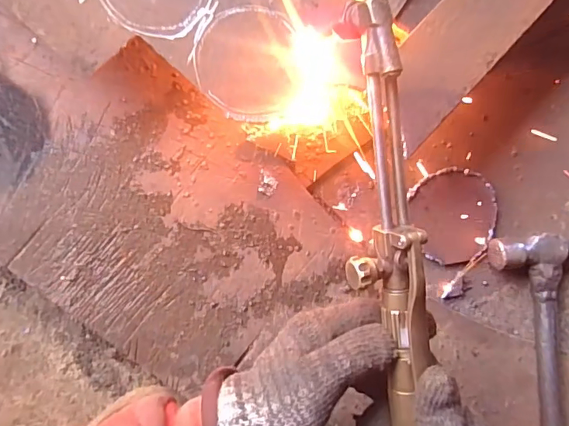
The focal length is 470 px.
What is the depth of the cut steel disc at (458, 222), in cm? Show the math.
Edges: (452, 166), (452, 265)
Real span ≈ 10.4 cm
Apparent span = 265 - 166 = 99 px
Depth = focal length · real span / apparent span = 470 · 10.4 / 99 = 49.4 cm
